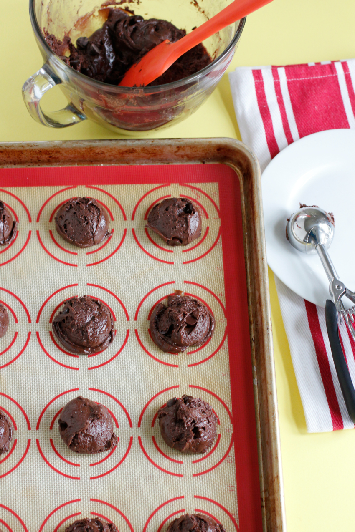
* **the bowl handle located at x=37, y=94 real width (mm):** 55
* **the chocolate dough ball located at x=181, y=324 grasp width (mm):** 53
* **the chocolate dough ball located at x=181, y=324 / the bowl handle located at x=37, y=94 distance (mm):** 248
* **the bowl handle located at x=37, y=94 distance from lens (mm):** 610
